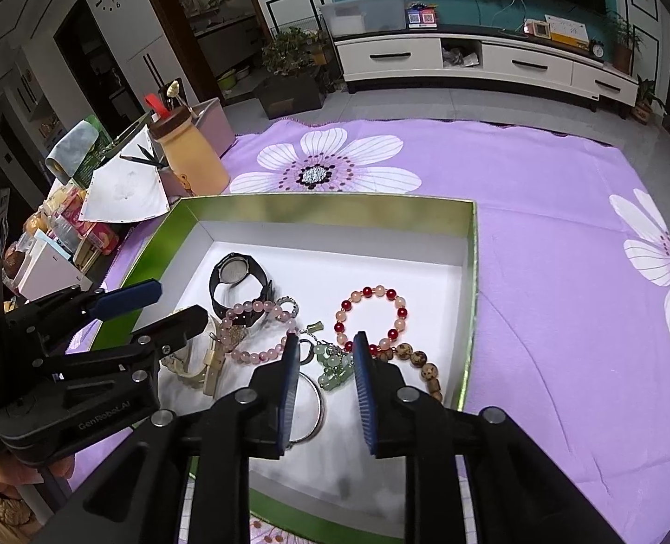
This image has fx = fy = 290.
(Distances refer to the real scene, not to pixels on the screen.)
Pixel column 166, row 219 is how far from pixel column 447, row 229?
~10.2 inches.

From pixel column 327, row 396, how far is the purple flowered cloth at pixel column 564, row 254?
~9.6 inches.

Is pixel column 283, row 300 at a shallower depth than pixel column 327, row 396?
No.

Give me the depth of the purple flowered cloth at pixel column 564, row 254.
~8.0 inches.

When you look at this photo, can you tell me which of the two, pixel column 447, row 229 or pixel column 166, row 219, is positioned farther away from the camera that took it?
Pixel column 166, row 219.

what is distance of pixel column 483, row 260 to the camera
~8.8 inches.

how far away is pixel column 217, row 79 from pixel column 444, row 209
~127.1 inches.

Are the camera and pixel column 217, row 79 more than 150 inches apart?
No.

